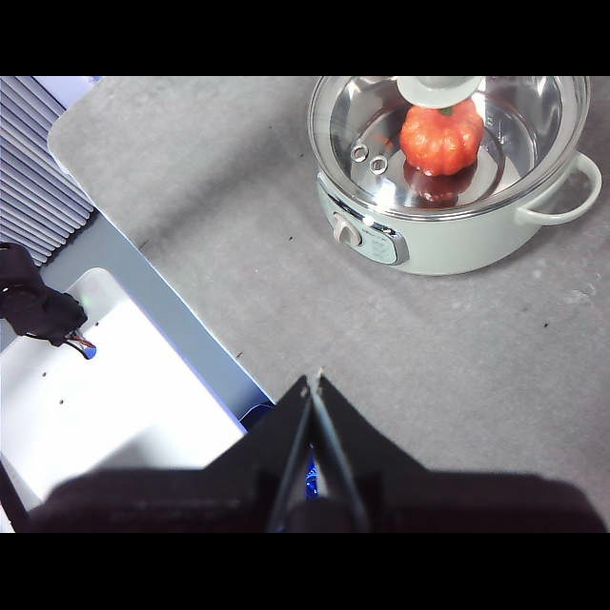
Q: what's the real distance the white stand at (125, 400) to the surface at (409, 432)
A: About 13.1 inches, straight-line.
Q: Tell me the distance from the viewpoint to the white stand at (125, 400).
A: That's 20.4 inches.
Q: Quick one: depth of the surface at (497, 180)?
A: Around 18.6 inches.
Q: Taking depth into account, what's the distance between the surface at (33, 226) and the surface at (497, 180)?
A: I'd say 63.9 inches.
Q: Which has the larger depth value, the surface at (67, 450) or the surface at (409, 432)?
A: The surface at (67, 450).
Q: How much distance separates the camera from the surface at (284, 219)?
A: Estimated at 21.7 inches.
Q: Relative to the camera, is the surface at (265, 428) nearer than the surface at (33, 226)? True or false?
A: True
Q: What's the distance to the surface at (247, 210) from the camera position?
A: The depth is 22.5 inches.
